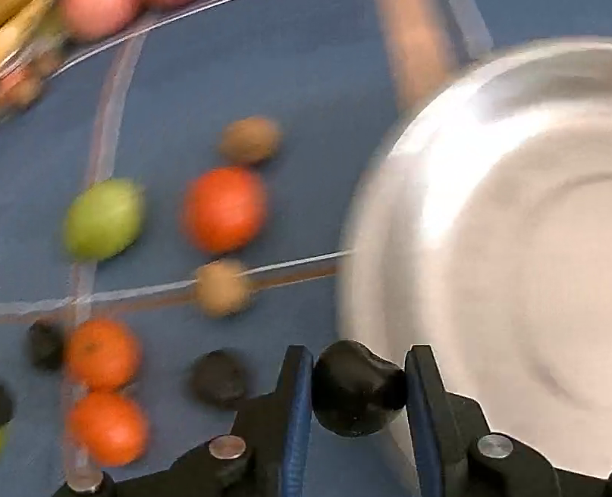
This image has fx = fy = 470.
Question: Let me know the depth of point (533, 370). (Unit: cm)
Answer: The range from the camera to point (533, 370) is 15.9 centimetres.

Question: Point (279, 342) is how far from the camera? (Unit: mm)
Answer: From where the picture was taken, point (279, 342) is about 195 millimetres away.

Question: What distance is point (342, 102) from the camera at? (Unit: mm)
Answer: Point (342, 102) has a depth from the camera of 231 millimetres.

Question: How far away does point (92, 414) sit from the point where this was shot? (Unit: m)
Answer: Measured from the camera, point (92, 414) is 0.179 metres away.

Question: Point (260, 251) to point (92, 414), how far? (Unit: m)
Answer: The estimated distance from point (92, 414) to point (260, 251) is 0.107 metres.

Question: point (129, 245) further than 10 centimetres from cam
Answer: Yes.

